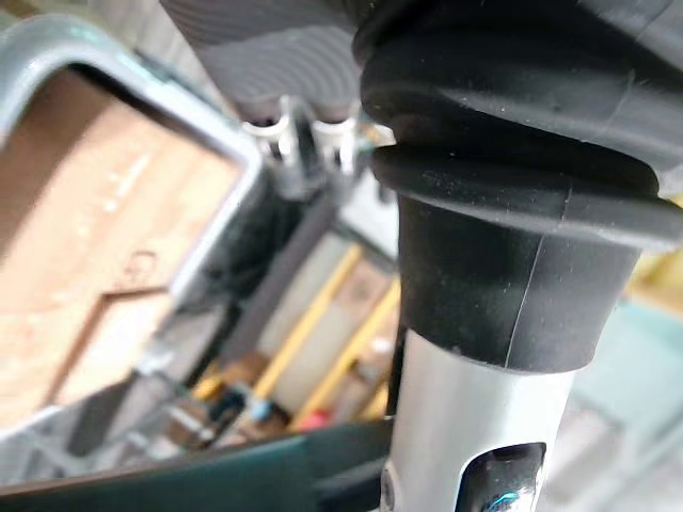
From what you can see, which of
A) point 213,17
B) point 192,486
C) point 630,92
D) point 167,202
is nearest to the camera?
point 630,92

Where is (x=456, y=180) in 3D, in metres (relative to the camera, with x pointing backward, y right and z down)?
(-0.057, 0.018, -0.015)

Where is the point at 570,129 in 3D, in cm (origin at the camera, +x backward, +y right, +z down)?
(-5.2, 3.5, -2.1)

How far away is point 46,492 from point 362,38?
13.8 cm

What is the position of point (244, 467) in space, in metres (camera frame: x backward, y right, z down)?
(-0.106, -0.035, 0.067)

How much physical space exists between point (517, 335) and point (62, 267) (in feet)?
1.67

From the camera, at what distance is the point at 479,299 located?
69mm

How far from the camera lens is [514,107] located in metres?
0.05

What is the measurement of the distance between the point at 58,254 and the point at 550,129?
49.3cm

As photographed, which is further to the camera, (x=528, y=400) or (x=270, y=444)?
(x=270, y=444)

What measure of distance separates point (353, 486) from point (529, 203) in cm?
11.0

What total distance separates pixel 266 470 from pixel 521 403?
8.4 cm

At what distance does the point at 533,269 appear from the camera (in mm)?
60

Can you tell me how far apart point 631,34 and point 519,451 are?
8.2 cm

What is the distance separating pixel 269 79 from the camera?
0.09 metres

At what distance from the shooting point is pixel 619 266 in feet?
0.20

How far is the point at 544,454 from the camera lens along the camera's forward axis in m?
0.07

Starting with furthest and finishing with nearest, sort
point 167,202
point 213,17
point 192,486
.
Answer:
point 167,202, point 192,486, point 213,17

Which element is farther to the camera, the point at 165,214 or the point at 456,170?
the point at 165,214

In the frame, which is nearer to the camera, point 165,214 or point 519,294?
point 519,294

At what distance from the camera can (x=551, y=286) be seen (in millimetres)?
61

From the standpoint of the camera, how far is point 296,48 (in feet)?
0.24

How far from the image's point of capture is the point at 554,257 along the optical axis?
2.30 inches
